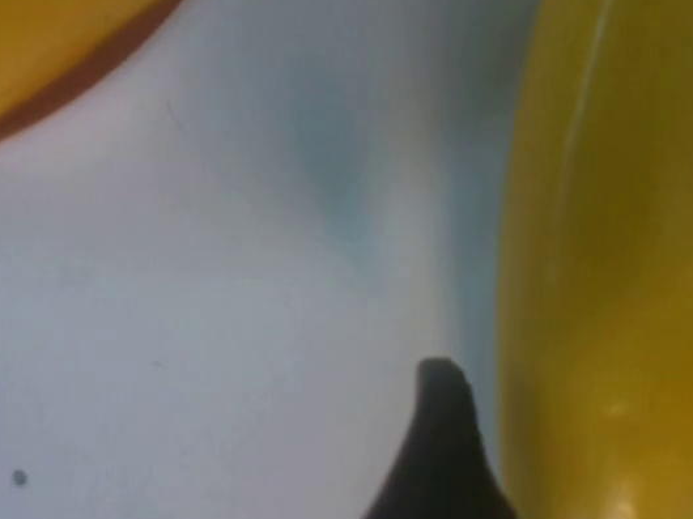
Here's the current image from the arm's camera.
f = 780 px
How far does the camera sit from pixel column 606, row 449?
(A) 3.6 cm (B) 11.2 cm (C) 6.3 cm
(B) 11.2 cm
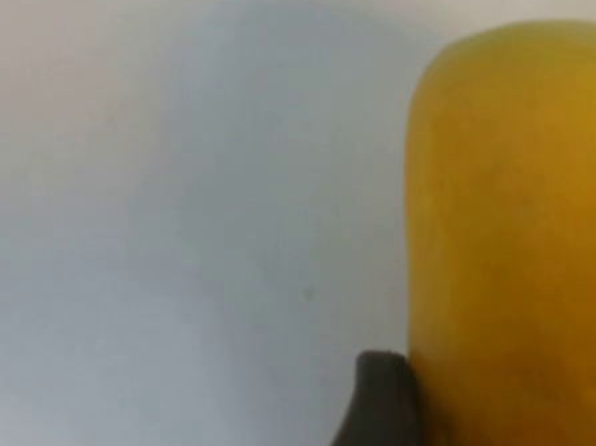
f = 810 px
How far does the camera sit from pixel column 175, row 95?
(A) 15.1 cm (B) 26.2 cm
(A) 15.1 cm
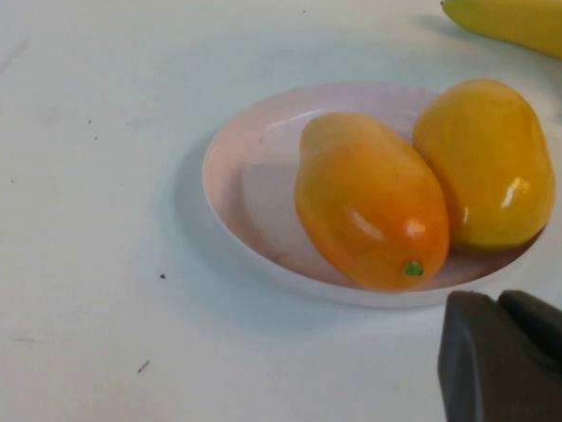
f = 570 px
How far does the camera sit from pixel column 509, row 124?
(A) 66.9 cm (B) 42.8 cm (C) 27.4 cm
(C) 27.4 cm
